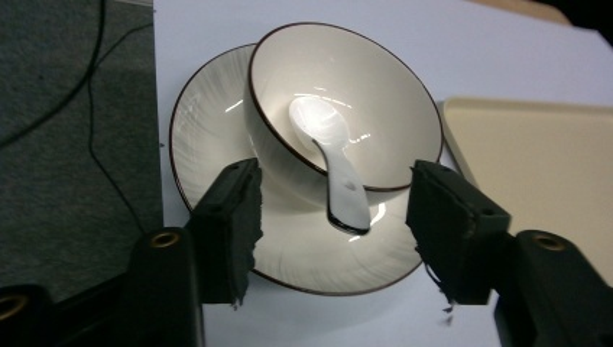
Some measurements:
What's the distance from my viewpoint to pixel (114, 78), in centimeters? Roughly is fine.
About 90 cm.

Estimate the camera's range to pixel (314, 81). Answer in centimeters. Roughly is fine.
About 20 cm.

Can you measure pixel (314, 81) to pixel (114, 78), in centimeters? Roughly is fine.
About 92 cm.

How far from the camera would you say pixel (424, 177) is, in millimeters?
About 93 mm.

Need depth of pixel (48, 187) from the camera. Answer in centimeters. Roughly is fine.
About 72 cm.

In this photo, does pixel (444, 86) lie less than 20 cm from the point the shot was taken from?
No.

